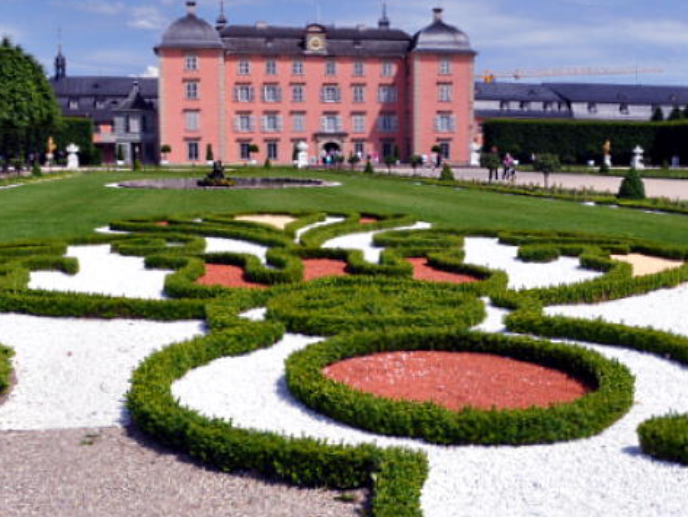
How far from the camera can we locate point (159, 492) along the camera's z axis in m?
5.13

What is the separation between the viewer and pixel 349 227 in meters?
16.7

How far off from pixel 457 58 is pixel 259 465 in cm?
6910

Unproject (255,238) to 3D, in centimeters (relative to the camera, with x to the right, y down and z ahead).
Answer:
(-150, -35, 1536)

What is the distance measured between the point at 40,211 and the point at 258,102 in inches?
2026

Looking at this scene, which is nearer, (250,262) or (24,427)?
(24,427)

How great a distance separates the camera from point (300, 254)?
13.5 metres

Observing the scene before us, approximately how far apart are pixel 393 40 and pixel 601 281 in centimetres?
6642

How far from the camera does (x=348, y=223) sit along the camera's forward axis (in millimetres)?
16893

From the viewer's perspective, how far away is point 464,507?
187 inches

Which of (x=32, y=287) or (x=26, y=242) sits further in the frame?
(x=26, y=242)

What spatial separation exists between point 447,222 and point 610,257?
267 inches

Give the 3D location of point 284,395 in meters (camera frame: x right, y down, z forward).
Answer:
(-0.46, 1.06, 6.90)

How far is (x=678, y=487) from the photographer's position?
496cm

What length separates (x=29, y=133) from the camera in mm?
67575

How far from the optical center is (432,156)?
214 feet

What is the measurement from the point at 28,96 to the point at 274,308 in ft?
164

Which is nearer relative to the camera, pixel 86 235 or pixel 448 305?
pixel 448 305

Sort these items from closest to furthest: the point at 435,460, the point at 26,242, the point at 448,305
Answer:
1. the point at 435,460
2. the point at 448,305
3. the point at 26,242

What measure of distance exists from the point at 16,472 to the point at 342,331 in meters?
3.73

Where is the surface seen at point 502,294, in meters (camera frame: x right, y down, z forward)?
(1.84, 0.42, 10.12)

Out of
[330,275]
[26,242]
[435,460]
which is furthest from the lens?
[26,242]

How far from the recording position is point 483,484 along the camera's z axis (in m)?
5.06
